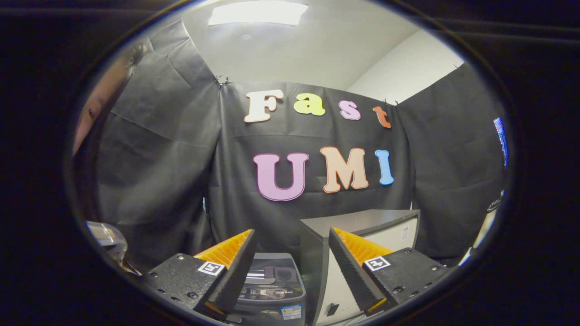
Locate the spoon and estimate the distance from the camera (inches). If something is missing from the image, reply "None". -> None
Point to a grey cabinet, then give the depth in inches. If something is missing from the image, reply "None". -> [362, 222], 15 in
